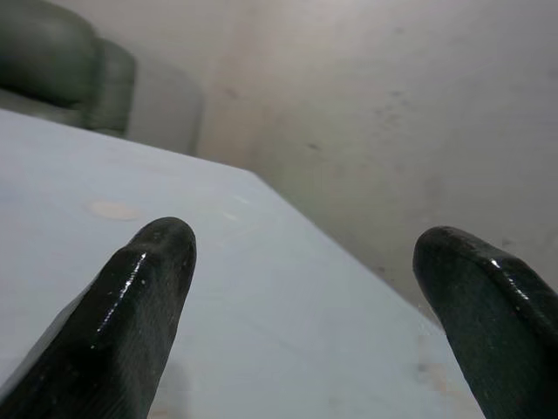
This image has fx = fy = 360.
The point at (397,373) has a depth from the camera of 317 mm.
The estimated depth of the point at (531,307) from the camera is 63 mm.
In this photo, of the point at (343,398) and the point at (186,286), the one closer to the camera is the point at (186,286).
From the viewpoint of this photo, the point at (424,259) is 98 mm away.
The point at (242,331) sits 294 mm from the camera.
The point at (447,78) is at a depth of 798 mm.
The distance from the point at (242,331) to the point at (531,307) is 259 mm.
